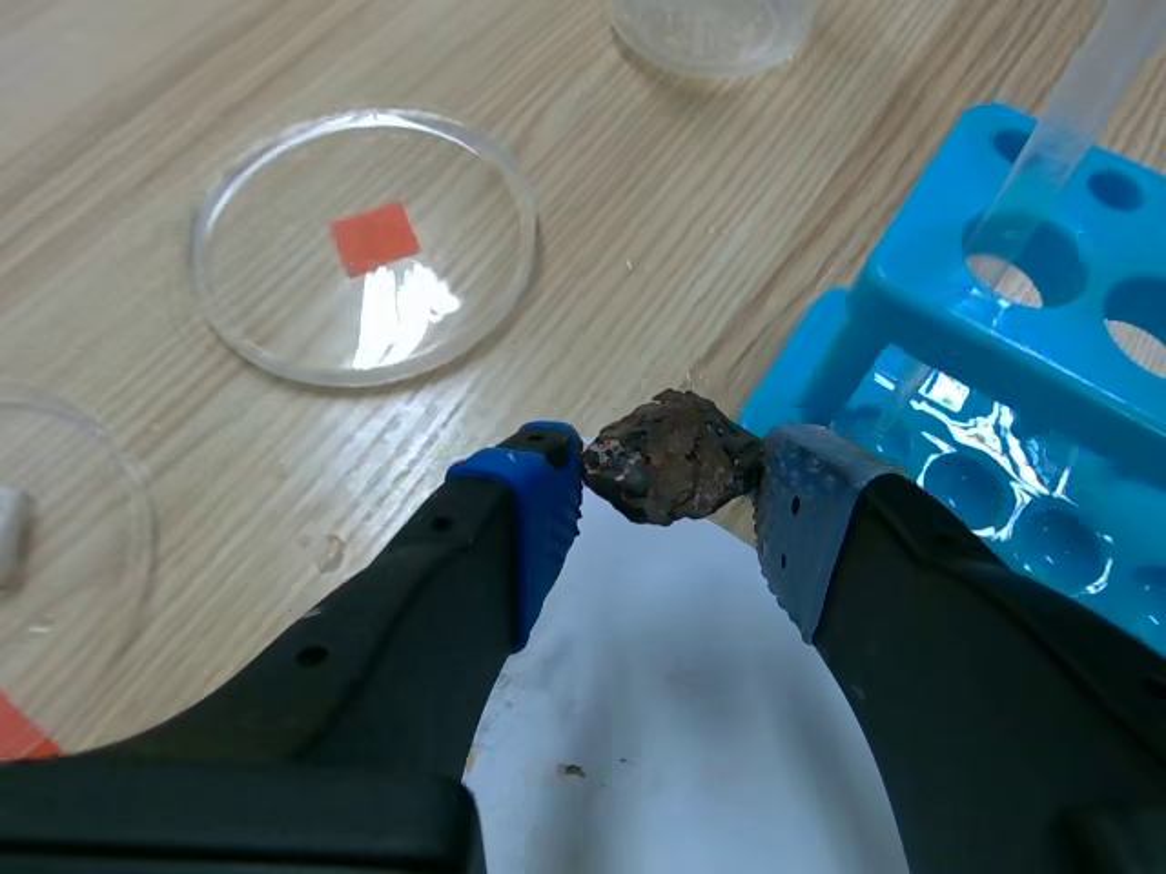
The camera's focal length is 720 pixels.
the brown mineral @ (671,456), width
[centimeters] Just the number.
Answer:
2.7
